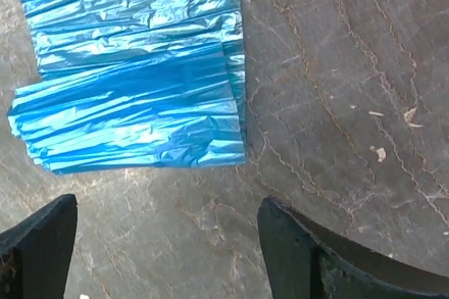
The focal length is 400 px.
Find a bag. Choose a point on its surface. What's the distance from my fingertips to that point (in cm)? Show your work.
Where the fingertips would meet: at (166, 204), depth ≈ 14.9 cm
Bag: at (133, 105), depth ≈ 20.4 cm
Forward = object depth - fingertip depth = 20.4 - 14.9 = 5.5 cm
Right of the fingertips ≈ -1.7 cm
Down from the fingertips ≈ -4.4 cm
Straight-line distance = √(forward² + right² + down²) = √(5.5² + (-1.7)² + (-4.4)²) = 7.2 cm
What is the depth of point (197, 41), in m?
0.213
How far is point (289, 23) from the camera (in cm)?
20.9
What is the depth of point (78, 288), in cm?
26.3
